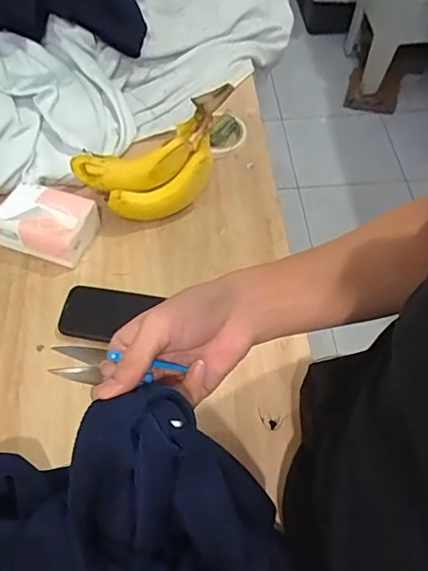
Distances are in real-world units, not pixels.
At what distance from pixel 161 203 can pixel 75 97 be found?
22.0cm

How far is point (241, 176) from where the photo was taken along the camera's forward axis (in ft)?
2.659

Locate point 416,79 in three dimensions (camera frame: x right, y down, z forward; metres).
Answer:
(0.817, -0.810, 2.320)

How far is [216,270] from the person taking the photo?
2.328 ft

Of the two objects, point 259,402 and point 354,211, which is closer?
point 259,402

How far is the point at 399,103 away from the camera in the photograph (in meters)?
2.302

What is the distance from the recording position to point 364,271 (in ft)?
1.467

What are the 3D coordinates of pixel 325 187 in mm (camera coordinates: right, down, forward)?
(428, -359, 2095)

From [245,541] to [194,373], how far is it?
0.500 feet

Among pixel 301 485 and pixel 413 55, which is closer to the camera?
pixel 301 485

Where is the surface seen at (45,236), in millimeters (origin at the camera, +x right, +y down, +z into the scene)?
(-227, -62, 667)

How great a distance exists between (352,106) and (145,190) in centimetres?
189.9

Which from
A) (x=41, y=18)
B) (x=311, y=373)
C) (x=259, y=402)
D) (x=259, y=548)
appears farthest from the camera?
(x=41, y=18)

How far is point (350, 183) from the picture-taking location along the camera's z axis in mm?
2125

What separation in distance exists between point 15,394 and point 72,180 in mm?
348

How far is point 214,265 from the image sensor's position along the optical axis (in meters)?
0.714

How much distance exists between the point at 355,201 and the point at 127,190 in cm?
153.5

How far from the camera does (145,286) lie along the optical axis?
0.685 m

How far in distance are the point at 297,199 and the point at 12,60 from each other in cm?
139.5

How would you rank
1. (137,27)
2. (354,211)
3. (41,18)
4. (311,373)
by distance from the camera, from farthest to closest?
(354,211), (137,27), (41,18), (311,373)

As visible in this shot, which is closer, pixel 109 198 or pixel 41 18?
pixel 109 198

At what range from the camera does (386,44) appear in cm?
217.6

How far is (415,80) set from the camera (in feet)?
7.626
